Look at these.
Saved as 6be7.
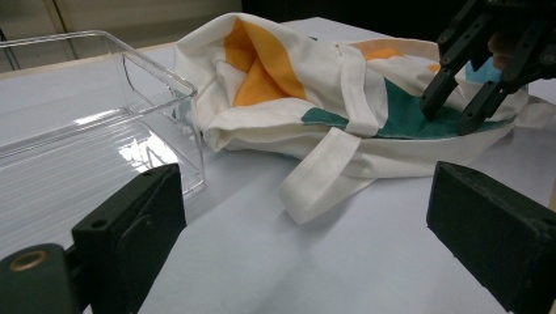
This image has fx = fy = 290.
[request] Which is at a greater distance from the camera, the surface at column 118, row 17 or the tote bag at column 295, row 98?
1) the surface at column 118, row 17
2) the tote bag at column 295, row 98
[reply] 1) the surface at column 118, row 17
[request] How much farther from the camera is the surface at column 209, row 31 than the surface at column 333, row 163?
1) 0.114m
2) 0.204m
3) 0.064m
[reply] 3) 0.064m
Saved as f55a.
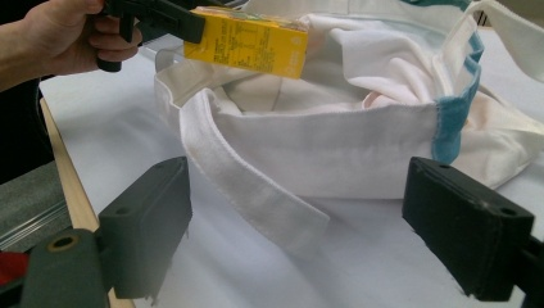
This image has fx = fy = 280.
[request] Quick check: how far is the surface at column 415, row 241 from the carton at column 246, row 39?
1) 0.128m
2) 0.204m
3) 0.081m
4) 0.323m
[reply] 2) 0.204m
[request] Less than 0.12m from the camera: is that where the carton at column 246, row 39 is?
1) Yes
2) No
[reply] 2) No
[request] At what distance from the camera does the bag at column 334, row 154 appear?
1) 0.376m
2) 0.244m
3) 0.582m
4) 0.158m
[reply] 4) 0.158m
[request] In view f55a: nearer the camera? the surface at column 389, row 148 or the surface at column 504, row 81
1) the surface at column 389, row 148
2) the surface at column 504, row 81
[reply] 1) the surface at column 389, row 148
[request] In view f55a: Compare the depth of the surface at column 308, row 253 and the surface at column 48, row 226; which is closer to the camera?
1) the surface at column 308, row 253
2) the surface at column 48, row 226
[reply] 1) the surface at column 308, row 253
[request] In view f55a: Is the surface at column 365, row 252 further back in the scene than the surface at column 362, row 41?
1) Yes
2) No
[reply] 2) No
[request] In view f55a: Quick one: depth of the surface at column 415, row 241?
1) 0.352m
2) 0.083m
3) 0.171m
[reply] 3) 0.171m
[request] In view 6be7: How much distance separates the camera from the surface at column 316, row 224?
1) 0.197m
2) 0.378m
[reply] 1) 0.197m
